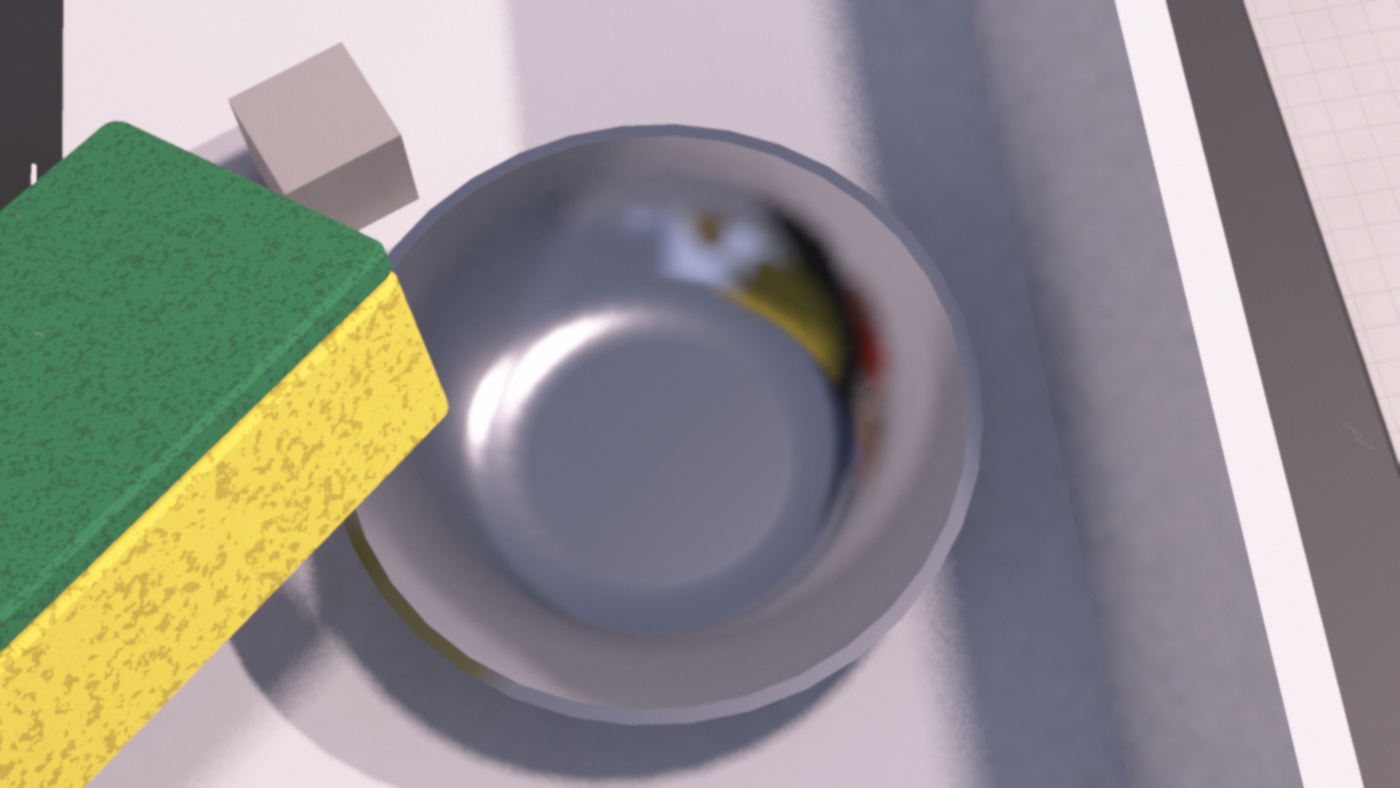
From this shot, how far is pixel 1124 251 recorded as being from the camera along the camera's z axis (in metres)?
0.374

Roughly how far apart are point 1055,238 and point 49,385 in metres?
0.208

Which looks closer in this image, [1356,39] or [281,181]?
[281,181]

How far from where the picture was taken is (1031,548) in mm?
443

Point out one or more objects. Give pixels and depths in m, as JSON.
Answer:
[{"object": "bowl", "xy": [672, 426], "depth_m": 0.452}]

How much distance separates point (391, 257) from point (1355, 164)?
1.016 meters

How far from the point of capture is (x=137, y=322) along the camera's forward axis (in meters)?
0.323

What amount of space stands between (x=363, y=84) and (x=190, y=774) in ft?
0.498

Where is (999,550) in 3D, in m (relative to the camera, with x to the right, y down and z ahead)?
(0.063, 0.033, 0.443)

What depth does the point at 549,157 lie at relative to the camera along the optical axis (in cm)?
44.7

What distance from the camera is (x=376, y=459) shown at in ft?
1.120

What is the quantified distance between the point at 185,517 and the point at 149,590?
12 mm

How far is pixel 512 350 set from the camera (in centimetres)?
45.6

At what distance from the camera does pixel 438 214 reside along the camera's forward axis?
441 mm

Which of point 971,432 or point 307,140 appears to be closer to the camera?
point 971,432

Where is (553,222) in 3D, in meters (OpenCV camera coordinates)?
(-0.032, -0.037, 0.455)

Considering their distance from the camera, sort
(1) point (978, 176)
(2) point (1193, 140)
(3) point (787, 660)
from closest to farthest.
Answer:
(2) point (1193, 140) → (3) point (787, 660) → (1) point (978, 176)

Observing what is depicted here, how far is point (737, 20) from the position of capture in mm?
499
